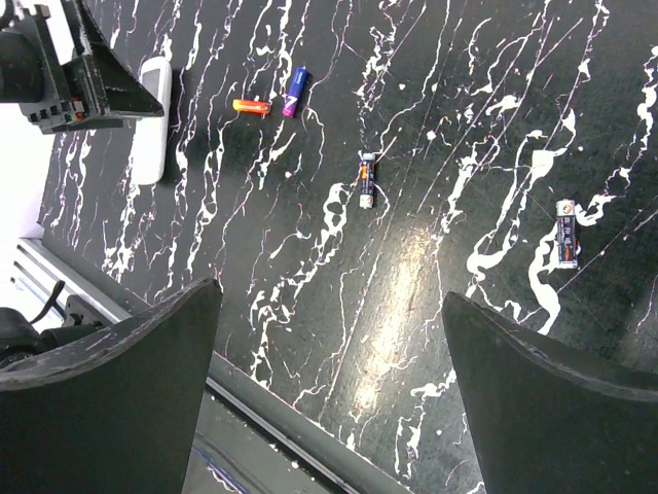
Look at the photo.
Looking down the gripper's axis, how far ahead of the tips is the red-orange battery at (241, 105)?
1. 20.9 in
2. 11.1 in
2
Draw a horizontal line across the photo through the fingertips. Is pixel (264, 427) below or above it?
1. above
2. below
2
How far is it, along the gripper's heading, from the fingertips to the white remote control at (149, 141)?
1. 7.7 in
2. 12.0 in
2
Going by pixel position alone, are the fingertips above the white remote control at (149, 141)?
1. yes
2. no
2
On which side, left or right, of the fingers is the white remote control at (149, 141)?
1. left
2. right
1
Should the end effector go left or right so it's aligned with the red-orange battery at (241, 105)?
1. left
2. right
1
